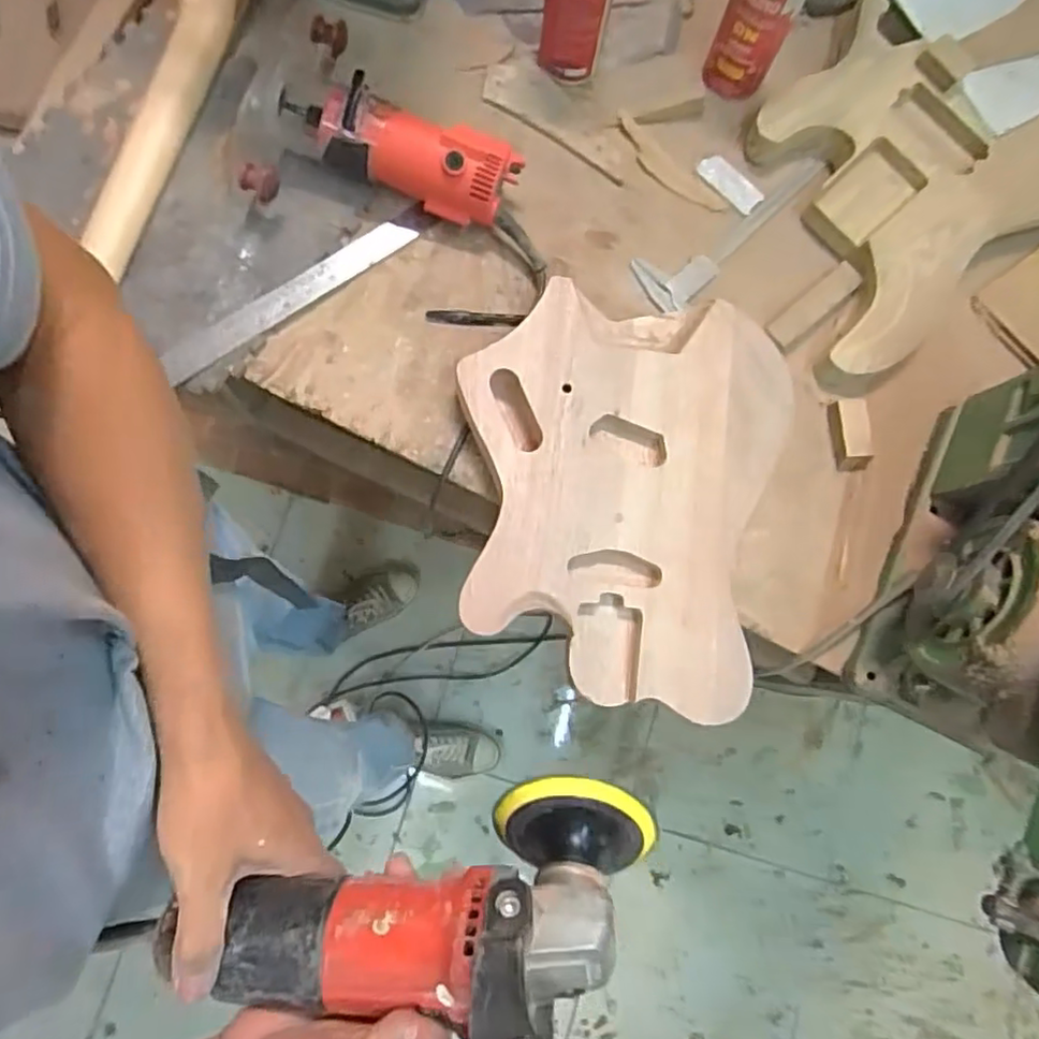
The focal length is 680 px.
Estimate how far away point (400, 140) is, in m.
0.605
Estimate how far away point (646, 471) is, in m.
0.582
